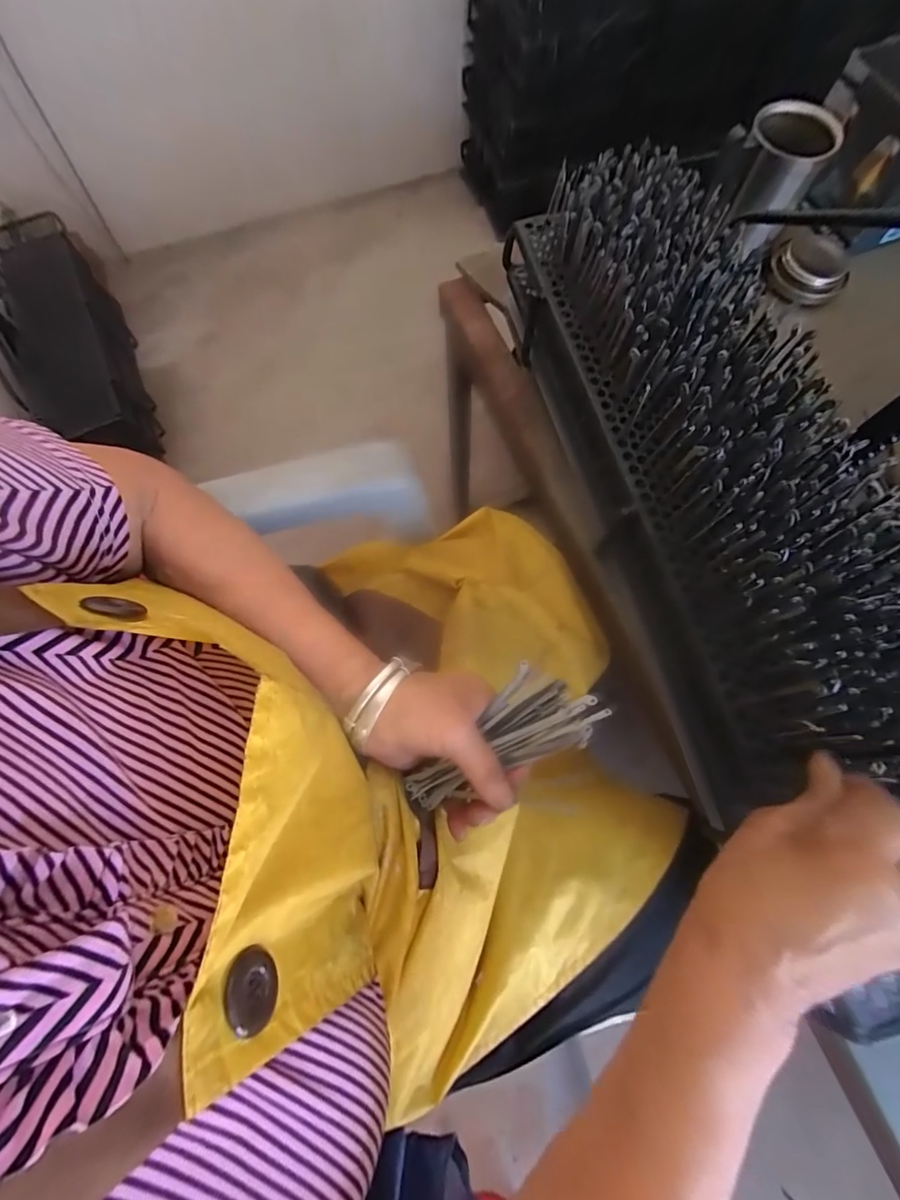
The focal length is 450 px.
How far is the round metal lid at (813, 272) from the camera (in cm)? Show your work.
Endpoints: (768, 267), (850, 267)
True span ≈ 8.4 cm
Apparent span = 850 - 768 = 82 px
Depth = focal length · true span / apparent span = 450 · 8.4 / 82 = 46.1 cm
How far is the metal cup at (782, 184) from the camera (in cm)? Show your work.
Endpoints: (839, 121), (743, 250)
True span ≈ 15.4 cm
Apparent span = √((839 - 743)² + (250 - 121)²) = 161 px
Depth = focal length · true span / apparent span = 450 · 15.4 / 161 = 43.0 cm
